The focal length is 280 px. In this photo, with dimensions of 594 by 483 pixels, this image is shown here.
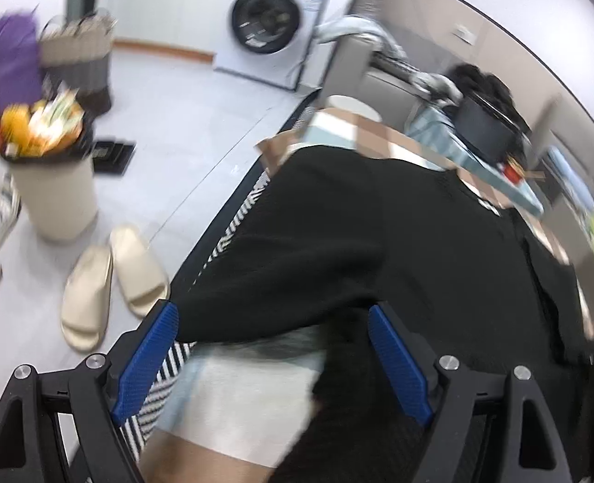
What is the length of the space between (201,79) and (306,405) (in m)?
2.282

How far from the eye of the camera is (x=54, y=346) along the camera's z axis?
51.0cm

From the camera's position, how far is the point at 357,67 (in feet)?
5.001

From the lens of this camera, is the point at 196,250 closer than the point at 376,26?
Yes

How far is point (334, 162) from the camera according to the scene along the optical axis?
0.374 m

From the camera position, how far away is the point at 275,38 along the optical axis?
1.638m

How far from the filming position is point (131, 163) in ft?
3.421

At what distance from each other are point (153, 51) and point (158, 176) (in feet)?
6.258

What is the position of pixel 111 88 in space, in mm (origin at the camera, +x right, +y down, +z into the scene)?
(-1263, -1062, 1447)

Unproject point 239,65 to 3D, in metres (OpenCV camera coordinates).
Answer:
(-0.431, -1.406, 1.931)

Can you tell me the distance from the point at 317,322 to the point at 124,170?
1.145 meters

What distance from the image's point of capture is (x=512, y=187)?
3.581ft

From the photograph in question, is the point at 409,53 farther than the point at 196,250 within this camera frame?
Yes

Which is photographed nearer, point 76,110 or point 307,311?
point 307,311

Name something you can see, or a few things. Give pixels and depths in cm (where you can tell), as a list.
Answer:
- full waste bin [54, 186]: 55.8 cm
- cloth [169, 371]
- black knitted sweater [349, 232]: 29.3 cm
- washing machine [271, 25]: 160.7 cm
- checked tablecloth [234, 403]: 16.0 cm

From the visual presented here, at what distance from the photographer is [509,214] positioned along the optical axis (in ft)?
1.732

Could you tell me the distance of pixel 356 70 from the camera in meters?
1.543

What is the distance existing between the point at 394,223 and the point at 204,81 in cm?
206.9
